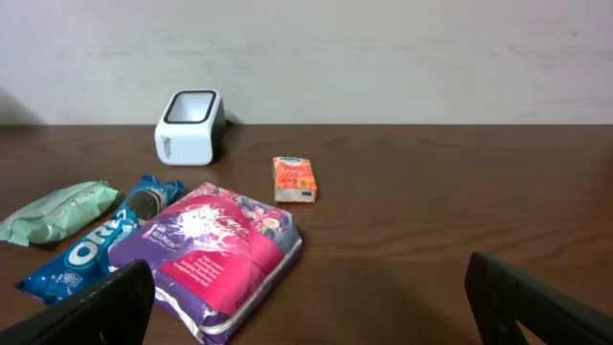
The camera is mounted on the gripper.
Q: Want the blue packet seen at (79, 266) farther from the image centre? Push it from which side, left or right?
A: right
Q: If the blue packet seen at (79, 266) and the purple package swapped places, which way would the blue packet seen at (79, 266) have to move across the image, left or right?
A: right
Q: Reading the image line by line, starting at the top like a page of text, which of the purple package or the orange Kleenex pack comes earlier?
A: the orange Kleenex pack
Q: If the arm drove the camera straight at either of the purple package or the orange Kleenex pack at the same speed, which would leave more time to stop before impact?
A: the orange Kleenex pack
